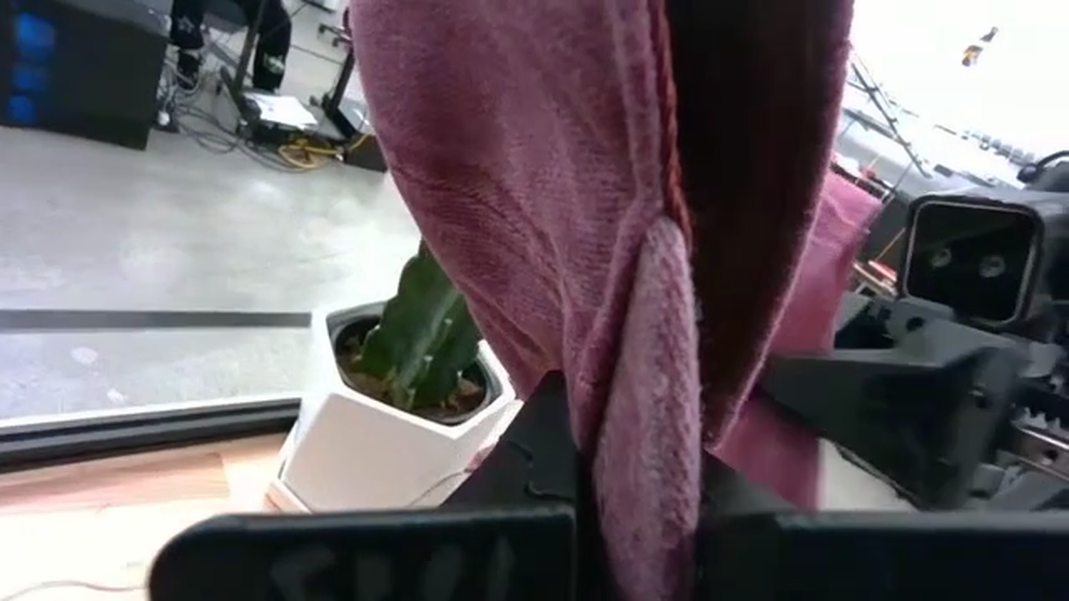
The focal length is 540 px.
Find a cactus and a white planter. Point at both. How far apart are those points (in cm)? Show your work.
Cactus: pixel (421, 348), depth ≈ 33.3 cm
White planter: pixel (373, 458), depth ≈ 33.2 cm
Offset across the image ≈ 7.4 cm
Depth offset = 33.3 - 33.2 = 0.1 cm
Distance = sqrt(offset across the image^2 + depth offset^2) = sqrt(7.4^2 + 0.1^2) = 7.4 cm
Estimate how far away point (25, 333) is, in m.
1.428
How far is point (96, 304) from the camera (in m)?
1.623
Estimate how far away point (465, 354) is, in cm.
35.0
